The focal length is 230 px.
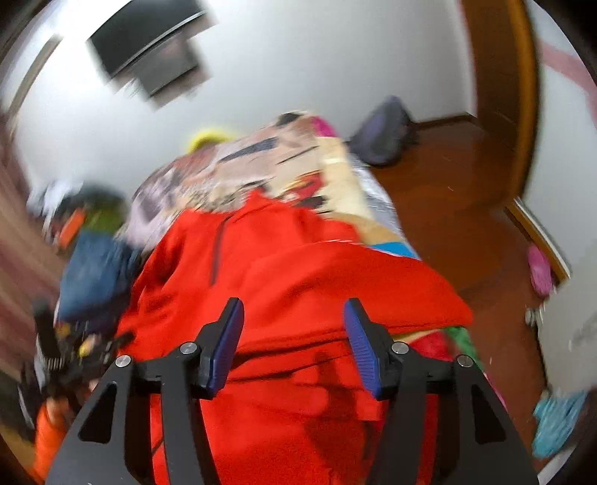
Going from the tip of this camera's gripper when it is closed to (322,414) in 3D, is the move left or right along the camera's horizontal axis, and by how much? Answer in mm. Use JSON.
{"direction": "right", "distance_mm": 24}

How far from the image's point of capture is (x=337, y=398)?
6.15 inches

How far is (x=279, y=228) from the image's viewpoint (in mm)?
330

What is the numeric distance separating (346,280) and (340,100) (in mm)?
1431

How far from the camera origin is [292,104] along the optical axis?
1.242 metres

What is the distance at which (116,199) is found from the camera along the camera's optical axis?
1420mm

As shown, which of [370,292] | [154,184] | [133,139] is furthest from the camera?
[133,139]

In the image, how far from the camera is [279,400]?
164 millimetres

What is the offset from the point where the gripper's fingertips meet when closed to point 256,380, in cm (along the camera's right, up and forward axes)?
(-3.3, -8.4, 5.3)

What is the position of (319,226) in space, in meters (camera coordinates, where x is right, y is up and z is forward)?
(0.038, 0.029, 0.317)

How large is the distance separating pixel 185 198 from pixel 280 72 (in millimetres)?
1012

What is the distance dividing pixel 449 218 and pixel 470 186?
30.4 cm

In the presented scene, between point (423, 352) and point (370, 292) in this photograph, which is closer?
point (423, 352)

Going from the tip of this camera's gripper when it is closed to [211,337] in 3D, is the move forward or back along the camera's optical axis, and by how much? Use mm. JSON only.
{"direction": "back", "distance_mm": 46}

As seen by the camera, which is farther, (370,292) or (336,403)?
(370,292)

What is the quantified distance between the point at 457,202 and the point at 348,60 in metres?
1.044

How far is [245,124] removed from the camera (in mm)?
1296

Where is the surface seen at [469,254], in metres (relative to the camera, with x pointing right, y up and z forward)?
(0.730, -0.029, 0.737)

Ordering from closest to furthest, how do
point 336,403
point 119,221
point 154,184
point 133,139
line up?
point 336,403 → point 154,184 → point 133,139 → point 119,221

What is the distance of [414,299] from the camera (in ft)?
0.720

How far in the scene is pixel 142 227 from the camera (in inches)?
24.63

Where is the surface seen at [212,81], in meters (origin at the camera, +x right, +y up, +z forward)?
(-0.466, 0.980, 1.051)

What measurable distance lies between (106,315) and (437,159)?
165.7 cm

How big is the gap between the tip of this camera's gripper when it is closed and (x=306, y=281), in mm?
105

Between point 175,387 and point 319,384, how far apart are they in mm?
145

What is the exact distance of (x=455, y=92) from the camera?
1.149 m

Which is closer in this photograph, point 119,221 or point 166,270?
point 166,270
